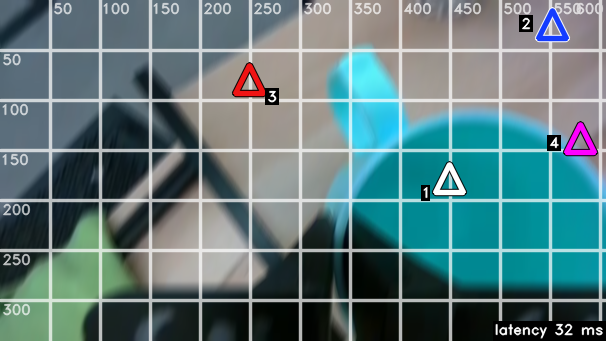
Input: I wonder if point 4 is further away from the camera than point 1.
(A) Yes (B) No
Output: A
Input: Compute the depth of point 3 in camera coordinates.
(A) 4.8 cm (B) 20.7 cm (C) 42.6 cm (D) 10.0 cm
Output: B
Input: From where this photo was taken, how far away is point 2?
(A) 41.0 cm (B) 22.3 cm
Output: B
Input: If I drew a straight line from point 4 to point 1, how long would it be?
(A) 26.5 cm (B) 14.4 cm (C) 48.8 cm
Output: B
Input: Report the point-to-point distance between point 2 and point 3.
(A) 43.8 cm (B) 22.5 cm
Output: B
